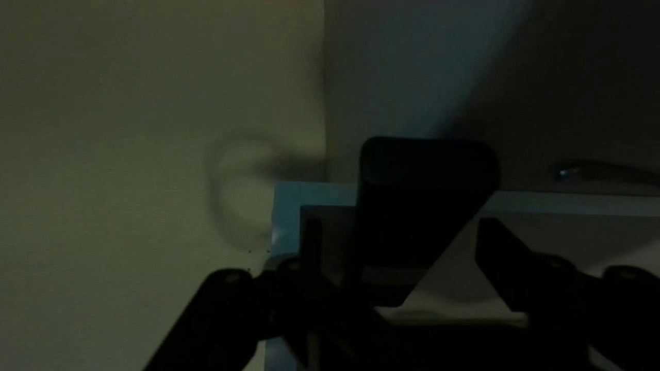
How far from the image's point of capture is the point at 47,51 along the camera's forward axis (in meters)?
0.539

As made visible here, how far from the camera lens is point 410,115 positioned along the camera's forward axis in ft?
0.634

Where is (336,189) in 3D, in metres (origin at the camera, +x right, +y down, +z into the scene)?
(0.002, 0.001, 0.193)

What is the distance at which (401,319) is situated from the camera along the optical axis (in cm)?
47.6

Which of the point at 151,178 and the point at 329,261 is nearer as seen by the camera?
the point at 329,261

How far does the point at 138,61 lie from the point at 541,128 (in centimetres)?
57.6

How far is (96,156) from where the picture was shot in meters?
0.538

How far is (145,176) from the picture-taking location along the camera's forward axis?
548 millimetres

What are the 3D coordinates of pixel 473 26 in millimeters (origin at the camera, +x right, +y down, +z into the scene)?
(47, -54, 127)

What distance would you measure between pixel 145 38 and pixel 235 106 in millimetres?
165

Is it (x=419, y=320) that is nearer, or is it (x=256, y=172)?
(x=419, y=320)

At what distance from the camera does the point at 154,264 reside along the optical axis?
0.533 m

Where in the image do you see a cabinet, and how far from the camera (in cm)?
(577, 203), 20.8 cm

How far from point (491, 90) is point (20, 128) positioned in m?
0.624

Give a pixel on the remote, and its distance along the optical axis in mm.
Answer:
(420, 211), 149 mm

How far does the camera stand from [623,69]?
125 mm

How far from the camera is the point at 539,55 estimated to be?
0.392ft

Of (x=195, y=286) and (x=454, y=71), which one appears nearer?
(x=454, y=71)

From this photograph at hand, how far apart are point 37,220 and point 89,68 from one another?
0.226 metres
